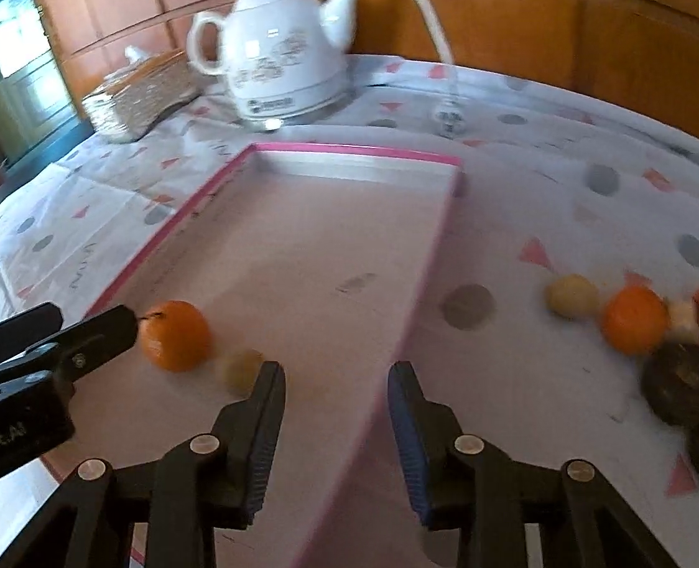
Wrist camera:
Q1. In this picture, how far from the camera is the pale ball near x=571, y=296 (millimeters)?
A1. The camera is 190 millimeters from the pale ball near x=571, y=296.

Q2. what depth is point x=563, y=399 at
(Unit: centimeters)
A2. I'd say 16.8 centimeters.

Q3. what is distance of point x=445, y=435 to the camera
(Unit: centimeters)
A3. Roughly 8.2 centimeters from the viewpoint.

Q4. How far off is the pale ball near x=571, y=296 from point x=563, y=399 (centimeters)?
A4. About 5.9 centimeters.

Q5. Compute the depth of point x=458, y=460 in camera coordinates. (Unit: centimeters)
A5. About 7.3 centimeters from the camera.

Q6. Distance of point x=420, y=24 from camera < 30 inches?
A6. Yep

